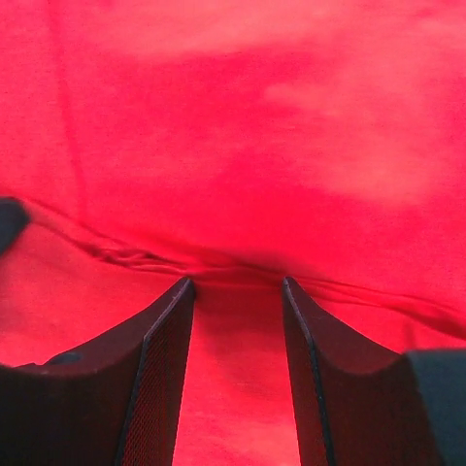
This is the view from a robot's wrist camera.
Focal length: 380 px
Tell me how much farther the gripper must advance to line up with the red cloth at (361, 149). Measure in cm. Digits only.
3.2
Relative to the hand, does the red cloth at (361, 149) fall on the left or right?
right
